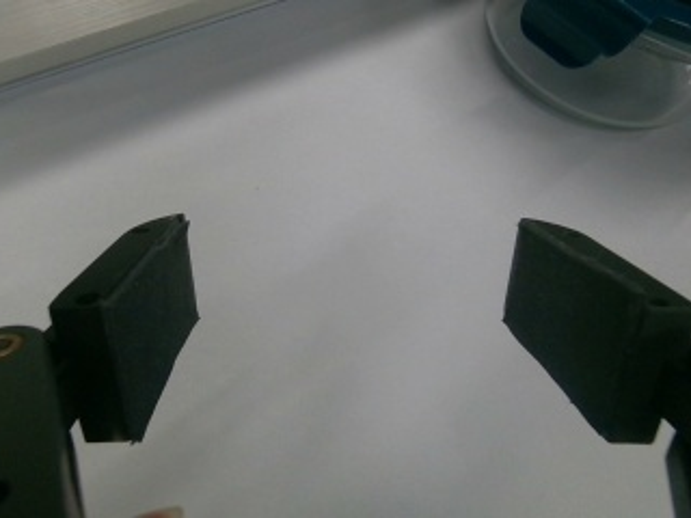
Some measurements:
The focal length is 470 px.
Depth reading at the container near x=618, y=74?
26.7 cm
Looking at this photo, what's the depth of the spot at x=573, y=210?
21.8 cm
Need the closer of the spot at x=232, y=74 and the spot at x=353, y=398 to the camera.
the spot at x=353, y=398
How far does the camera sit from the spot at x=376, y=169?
20.6 cm
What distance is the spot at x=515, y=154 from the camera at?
22.7 cm
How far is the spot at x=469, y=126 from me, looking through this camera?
23.0 cm
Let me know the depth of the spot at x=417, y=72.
23.9 cm
